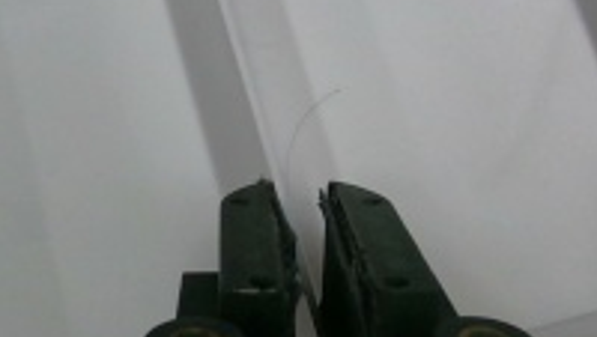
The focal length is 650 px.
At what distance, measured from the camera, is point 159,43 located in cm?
21.8

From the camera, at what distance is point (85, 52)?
0.713 ft

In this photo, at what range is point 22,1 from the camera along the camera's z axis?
0.222 metres

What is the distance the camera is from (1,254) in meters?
0.200

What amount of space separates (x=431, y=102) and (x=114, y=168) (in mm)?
104

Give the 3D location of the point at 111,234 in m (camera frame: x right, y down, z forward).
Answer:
(-0.059, 0.021, 0.201)

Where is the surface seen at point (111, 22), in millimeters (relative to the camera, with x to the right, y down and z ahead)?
(-64, -50, 220)

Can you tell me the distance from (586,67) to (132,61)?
146 mm

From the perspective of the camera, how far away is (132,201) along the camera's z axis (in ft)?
0.667

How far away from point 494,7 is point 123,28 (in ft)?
0.402

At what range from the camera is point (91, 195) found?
206 mm

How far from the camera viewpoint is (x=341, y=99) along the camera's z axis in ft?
0.688

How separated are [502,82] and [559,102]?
18mm

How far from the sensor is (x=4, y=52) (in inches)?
8.58

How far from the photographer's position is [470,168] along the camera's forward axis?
207mm

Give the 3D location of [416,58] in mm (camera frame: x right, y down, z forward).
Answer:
(37, -35, 215)
